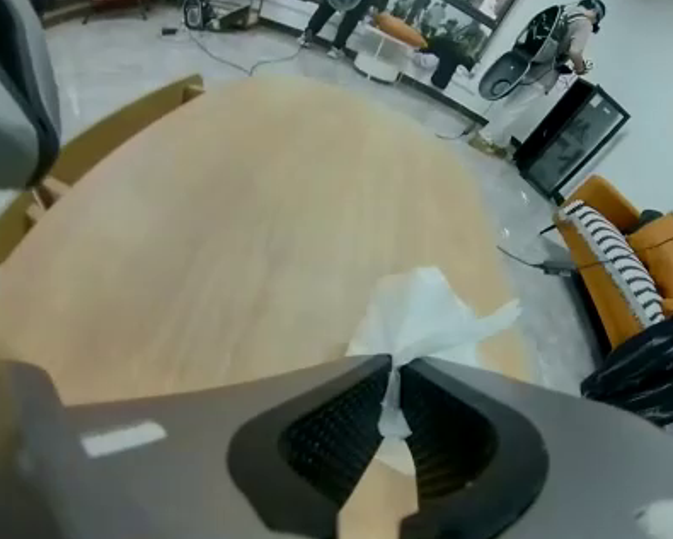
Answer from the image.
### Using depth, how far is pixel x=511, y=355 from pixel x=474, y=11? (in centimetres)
325.9cm

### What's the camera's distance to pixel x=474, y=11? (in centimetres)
159.1cm

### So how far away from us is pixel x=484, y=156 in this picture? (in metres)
1.757m

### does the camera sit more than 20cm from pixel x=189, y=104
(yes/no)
yes

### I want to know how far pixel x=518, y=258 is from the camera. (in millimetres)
1074mm

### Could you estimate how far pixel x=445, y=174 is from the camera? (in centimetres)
38.5cm

